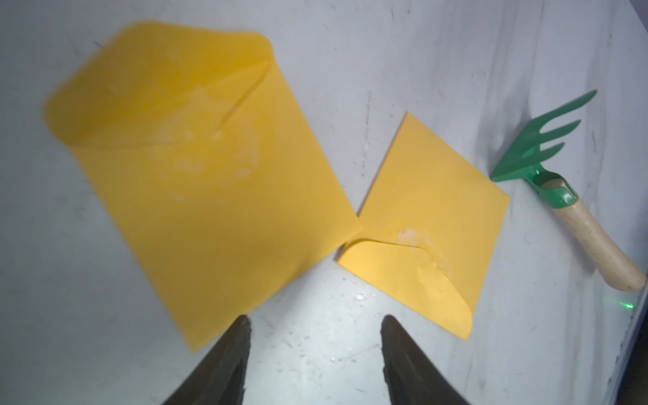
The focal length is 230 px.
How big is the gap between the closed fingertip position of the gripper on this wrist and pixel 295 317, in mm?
40

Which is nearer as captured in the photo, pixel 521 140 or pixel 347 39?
pixel 347 39

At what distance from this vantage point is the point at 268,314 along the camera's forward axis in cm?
12.7

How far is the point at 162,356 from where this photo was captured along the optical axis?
11.2cm

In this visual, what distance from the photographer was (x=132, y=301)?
0.110 metres

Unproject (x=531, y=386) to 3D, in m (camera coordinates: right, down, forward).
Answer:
(0.166, 0.137, 0.177)

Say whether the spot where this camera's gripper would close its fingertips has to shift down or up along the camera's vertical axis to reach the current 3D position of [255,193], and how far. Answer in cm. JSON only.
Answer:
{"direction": "up", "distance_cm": 5.4}

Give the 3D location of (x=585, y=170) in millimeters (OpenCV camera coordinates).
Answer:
(251, -26, 214)

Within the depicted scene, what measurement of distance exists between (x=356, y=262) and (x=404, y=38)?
0.500 feet

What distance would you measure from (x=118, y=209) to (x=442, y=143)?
0.203 meters

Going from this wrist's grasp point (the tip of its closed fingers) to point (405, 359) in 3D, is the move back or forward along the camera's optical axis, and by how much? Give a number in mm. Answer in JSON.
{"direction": "back", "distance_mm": 21}

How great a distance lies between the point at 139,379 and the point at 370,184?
0.156m

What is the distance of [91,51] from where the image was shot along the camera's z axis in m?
0.112

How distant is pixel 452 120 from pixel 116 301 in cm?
23.2

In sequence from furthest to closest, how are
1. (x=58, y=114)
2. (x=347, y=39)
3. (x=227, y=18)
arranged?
(x=347, y=39), (x=227, y=18), (x=58, y=114)

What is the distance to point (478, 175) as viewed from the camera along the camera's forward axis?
0.576 feet

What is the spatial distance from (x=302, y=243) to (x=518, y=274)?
178 millimetres

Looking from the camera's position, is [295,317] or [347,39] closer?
[295,317]

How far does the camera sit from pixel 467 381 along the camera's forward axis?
16.1 cm

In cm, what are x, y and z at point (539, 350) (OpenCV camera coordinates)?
(17.7, 11.3, 18.2)

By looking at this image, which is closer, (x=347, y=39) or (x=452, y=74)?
(x=347, y=39)

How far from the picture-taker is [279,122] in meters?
0.134

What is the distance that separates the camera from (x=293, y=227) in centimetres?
13.3

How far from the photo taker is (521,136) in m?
0.186

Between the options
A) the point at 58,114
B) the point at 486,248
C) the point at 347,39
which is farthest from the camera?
the point at 486,248

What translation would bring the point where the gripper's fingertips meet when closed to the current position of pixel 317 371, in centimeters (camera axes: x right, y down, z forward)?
(-0.1, 4.3, 3.7)

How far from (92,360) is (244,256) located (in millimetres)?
78
